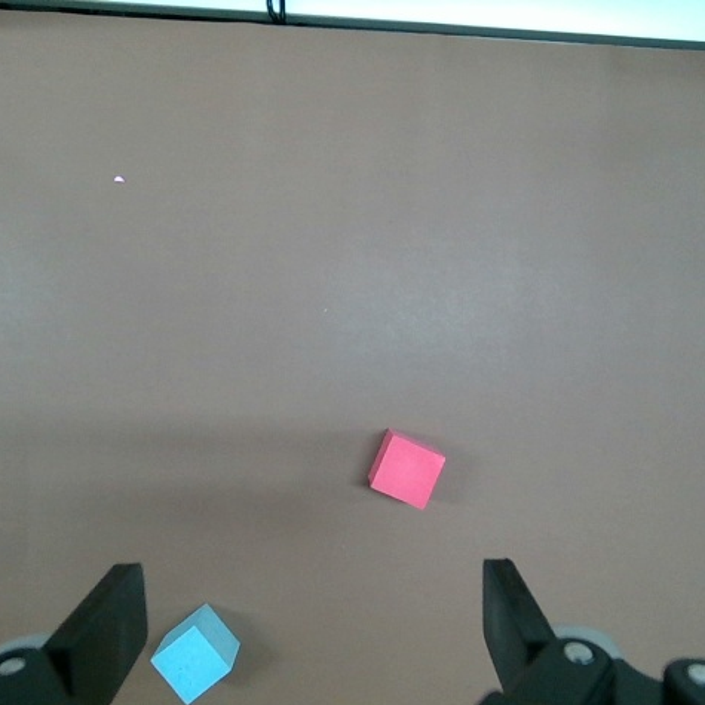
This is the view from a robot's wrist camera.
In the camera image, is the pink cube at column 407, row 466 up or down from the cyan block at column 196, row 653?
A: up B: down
A: up

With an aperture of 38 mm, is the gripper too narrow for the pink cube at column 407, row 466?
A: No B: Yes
B: Yes

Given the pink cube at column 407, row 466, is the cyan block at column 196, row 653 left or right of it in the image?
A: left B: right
A: left

